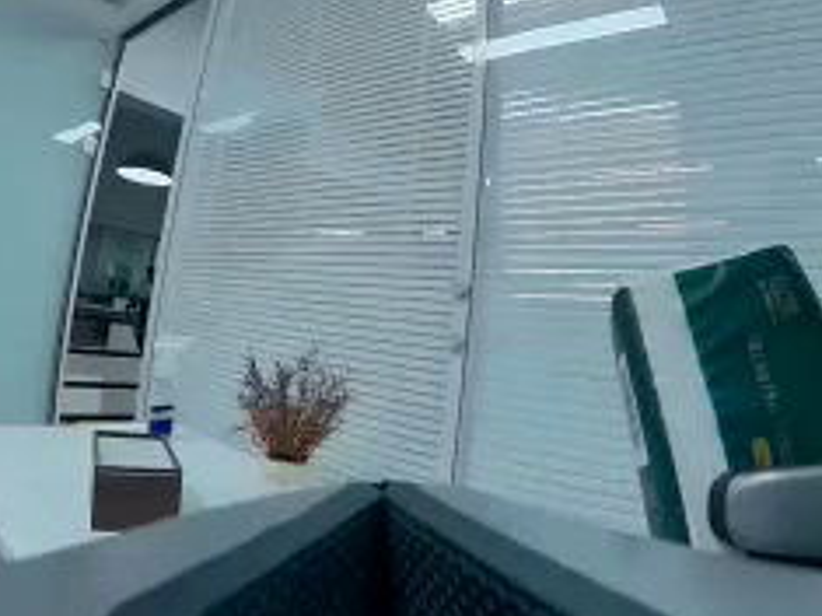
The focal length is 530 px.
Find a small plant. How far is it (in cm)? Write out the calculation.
Pixel: (292, 393)
Endpoints: (247, 414), (348, 403)
Size in pixels = √((348 − 247)² + (414 − 403)²) = 102 px
Real size ≈ 18.3 cm
Distance from the camera = focal length × real size ÷ size in pixels = 530 × 18.3 ÷ 102 = 95.1 cm
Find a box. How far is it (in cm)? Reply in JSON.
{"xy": [134, 481], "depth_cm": 65.9}
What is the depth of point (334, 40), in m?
1.443
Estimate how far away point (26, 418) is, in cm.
206.0
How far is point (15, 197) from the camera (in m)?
2.087
